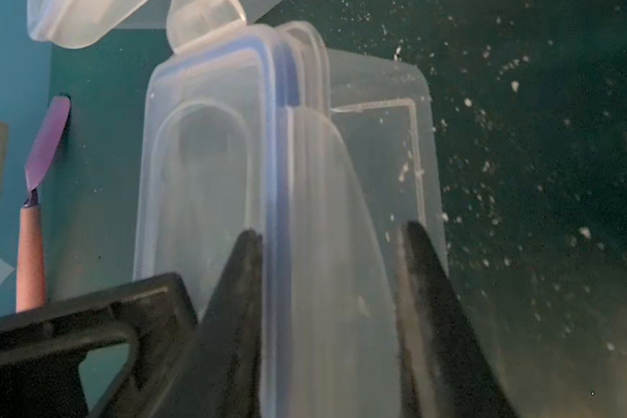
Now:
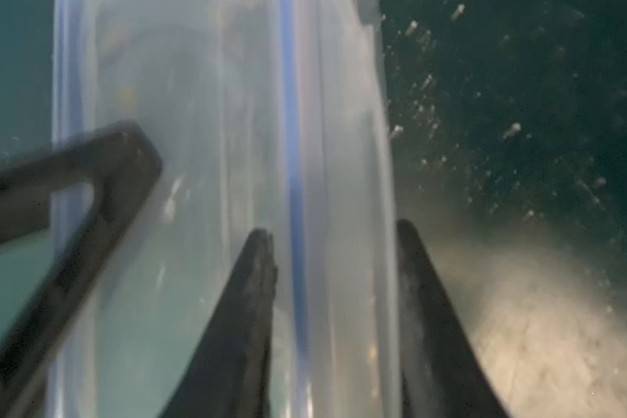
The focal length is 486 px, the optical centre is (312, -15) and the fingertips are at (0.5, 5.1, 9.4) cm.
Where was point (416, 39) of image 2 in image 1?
[472, 118]
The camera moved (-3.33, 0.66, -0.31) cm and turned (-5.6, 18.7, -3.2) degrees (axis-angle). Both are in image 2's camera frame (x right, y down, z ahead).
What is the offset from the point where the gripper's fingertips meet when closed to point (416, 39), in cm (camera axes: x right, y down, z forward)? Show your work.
Same point in image 1: (472, 118)
Lens distortion: small
With the camera's turn undone = (472, 118) rotated by (5.6, -18.7, 3.2) degrees = (301, 67)
Shift in x = 301 - 416 = -115 px
Pixels from centre = 301 - 312 = -11 px
Depth = (focal length · move right - pixels from centre · move ahead) / shift = (486 · (-3.33) - (-11) · (-0.31)) / (-115) = (-1618.38 - 3.41) / (-115) = -1621.79 / (-115) = 14.1 cm
Right of the camera = (x - centre x) · depth / focal length = (416 - 312) · 14.1 / 486 = 3.0 cm
Down from the camera = (y - centre y) · depth / focal length = (39 - (-15)) · 14.1 / 486 = 1.6 cm
From the fingertips = (right, down, depth) - fingertips = (3.0, 1.6, 14.1) - (0.5, 5.1, 9.4) = (2.5, -3.5, 4.7) cm
Between the fingers? no
